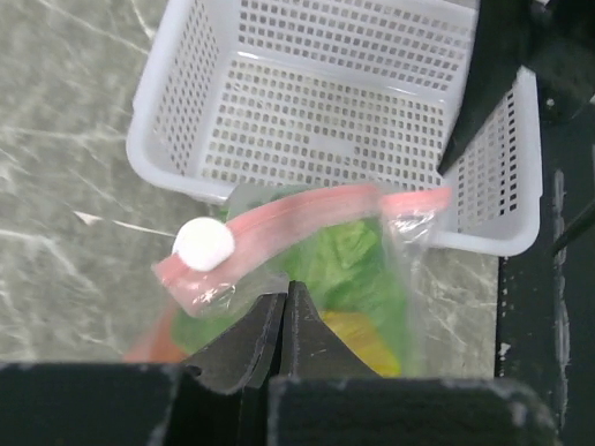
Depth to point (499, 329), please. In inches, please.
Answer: Close to 17.7 inches.
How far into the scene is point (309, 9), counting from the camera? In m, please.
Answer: Close to 0.490 metres.
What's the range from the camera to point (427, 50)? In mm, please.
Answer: I'd say 510 millimetres.
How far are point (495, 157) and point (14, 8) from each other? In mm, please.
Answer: They're about 539 millimetres apart.
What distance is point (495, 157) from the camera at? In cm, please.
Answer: That's 44.5 centimetres.
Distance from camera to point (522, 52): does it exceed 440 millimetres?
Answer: No.
